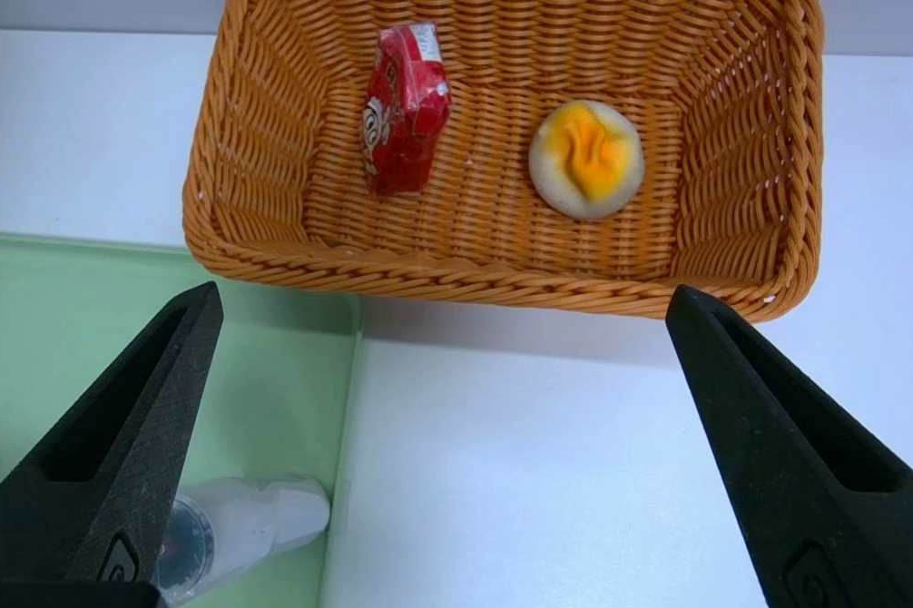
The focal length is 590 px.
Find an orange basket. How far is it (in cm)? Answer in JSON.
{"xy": [260, 182], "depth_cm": 33.6}
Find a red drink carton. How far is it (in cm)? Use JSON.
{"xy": [403, 108], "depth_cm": 27.3}
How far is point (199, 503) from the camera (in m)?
0.20
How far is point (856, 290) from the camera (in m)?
0.33
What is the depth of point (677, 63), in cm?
33.6
